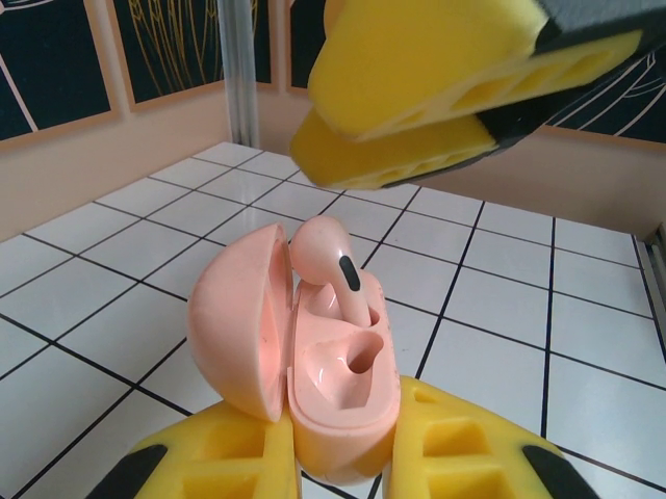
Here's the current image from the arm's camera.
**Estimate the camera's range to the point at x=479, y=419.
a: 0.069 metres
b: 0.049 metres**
a

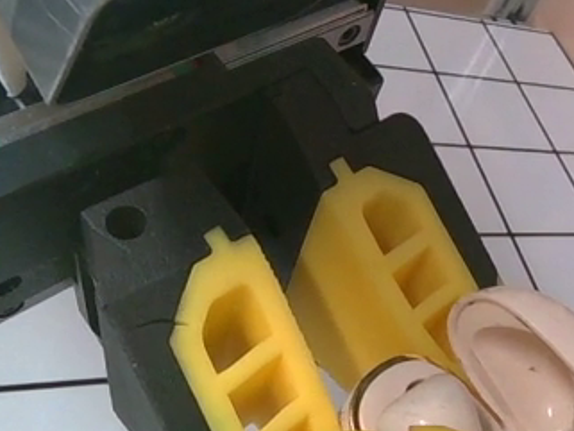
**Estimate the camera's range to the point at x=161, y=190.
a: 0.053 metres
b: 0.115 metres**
b

